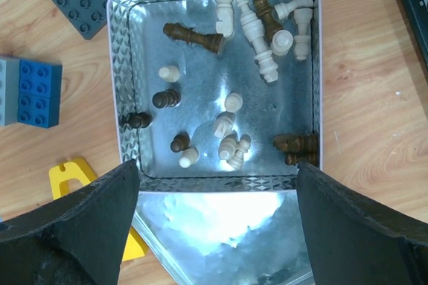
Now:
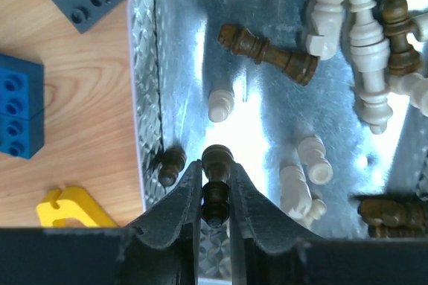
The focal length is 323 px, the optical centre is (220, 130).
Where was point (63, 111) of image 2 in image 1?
[72, 97]
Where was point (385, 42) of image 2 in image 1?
[258, 20]
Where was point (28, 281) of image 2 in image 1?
on the gripper
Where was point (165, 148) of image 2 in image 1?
[138, 112]
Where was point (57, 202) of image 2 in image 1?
[64, 165]
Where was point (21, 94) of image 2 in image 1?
[46, 78]
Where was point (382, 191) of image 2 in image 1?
[289, 129]
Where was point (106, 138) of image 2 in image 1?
[100, 113]
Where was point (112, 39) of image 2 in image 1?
[104, 43]
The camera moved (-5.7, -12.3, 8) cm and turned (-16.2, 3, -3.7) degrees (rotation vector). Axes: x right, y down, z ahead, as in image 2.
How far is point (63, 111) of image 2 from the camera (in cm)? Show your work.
Match in image 1: (72, 97)
Lens distortion: small
Without the rotation = (72, 97) rotated by (16.2, -3, 3.7) degrees = (44, -15)
Shift in y = -15 - 111 = -126 px
Pixels from centre = -15 - 130 = -145 px
Depth = (focal length * move down - pixels from centre * move ahead) / shift = (323 * (-12.3) - (-145) * 8) / (-126) = (-3972.9 - (-1160)) / (-126) = -2812.9 / (-126) = 22.3 cm
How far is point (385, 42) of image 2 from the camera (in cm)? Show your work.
Match in image 1: (258, 20)
Lens distortion: small
Without the rotation = (258, 20) rotated by (16.2, -3, 3.7) degrees = (257, -92)
Shift in y = -92 - 42 = -134 px
Pixels from centre = -92 - 130 = -222 px
Depth = (focal length * move down - pixels from centre * move ahead) / shift = (323 * (-12.3) - (-222) * 8) / (-134) = (-3972.9 - (-1776)) / (-134) = -2196.9 / (-134) = 16.4 cm
